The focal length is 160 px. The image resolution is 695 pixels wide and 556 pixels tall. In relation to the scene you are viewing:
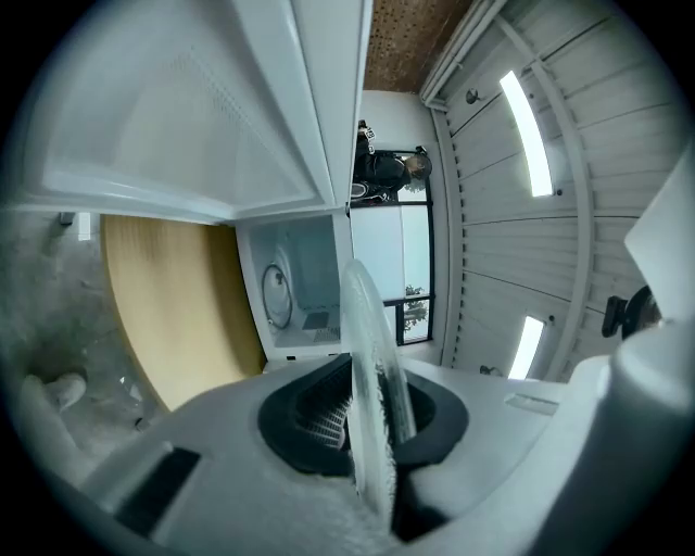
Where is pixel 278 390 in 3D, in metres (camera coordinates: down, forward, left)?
(0.052, 0.062, 0.032)

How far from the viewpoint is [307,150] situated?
0.105 m

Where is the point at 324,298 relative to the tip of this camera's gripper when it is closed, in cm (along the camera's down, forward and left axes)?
(2.3, 46.7, 9.8)

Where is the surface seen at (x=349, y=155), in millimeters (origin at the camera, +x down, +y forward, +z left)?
(-101, 119, 0)

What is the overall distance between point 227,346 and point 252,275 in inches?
5.85

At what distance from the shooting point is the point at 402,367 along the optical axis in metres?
0.080

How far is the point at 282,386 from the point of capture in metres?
0.065

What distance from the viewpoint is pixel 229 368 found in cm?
23.9

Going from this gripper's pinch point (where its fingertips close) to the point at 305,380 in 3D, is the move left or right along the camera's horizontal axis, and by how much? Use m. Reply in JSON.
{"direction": "left", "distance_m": 0.030}

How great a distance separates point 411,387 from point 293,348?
0.334 meters

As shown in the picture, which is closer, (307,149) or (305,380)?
(305,380)

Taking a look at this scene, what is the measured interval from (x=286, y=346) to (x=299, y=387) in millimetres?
321

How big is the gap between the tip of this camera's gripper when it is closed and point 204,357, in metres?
0.251

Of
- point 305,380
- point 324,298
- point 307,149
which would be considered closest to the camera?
point 305,380

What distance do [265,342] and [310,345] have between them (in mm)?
105

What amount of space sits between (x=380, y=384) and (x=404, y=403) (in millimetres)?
17

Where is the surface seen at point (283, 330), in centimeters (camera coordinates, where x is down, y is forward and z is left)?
(14.3, 40.5, 17.3)

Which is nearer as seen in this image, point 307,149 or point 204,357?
point 307,149

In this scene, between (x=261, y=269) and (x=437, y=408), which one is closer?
(x=437, y=408)

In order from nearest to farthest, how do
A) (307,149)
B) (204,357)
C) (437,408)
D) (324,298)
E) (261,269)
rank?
(437,408) → (307,149) → (204,357) → (261,269) → (324,298)

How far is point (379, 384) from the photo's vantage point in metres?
0.082

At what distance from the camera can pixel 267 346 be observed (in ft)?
1.113

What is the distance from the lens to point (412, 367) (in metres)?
0.081

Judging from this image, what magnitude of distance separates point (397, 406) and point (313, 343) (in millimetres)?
315

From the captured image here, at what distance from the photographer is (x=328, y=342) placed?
355 millimetres

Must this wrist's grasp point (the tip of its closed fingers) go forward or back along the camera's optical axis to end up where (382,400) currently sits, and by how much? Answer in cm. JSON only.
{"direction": "back", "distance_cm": 3.2}

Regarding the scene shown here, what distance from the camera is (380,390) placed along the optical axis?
0.080 meters
